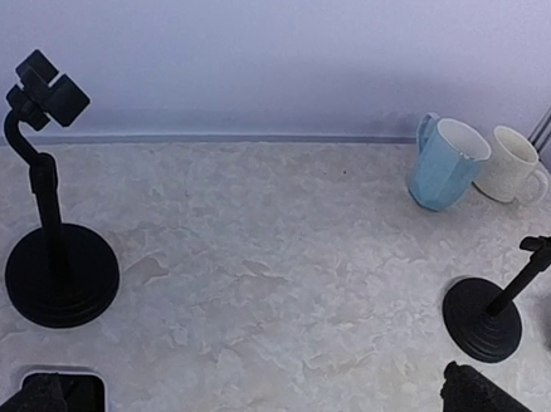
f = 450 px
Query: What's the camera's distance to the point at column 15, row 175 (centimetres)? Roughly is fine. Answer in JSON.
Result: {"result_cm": 46}
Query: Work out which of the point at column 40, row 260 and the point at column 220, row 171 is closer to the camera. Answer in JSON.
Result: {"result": "point at column 40, row 260"}
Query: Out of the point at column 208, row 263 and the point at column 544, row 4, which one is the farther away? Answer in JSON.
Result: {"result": "point at column 544, row 4"}
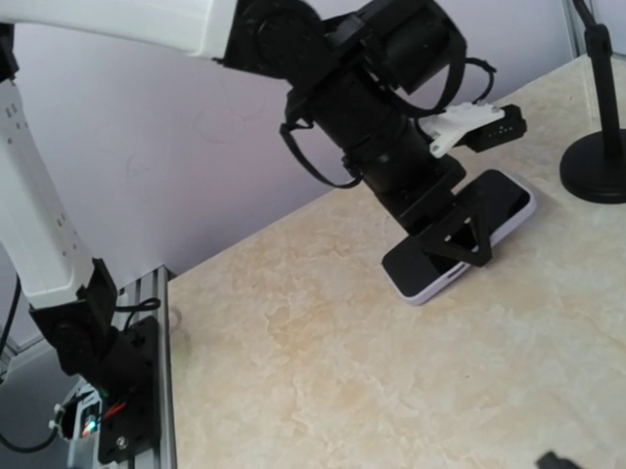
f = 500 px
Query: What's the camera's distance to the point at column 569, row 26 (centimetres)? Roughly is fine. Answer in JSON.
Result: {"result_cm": 69}
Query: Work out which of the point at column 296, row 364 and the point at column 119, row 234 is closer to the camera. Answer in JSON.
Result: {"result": "point at column 296, row 364"}
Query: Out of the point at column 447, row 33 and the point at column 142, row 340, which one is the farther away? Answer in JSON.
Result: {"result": "point at column 142, row 340"}
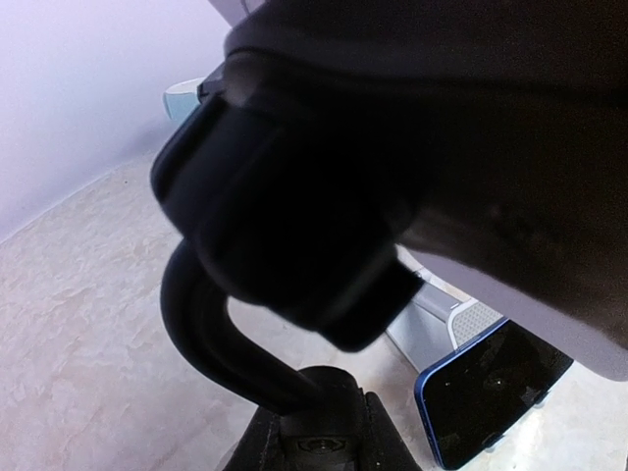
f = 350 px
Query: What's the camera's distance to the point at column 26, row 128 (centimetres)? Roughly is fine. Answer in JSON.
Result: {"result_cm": 36}
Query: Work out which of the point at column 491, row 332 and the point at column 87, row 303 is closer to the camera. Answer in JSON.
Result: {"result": "point at column 491, row 332"}
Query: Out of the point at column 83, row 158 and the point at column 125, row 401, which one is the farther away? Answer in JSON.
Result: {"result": "point at column 83, row 158"}
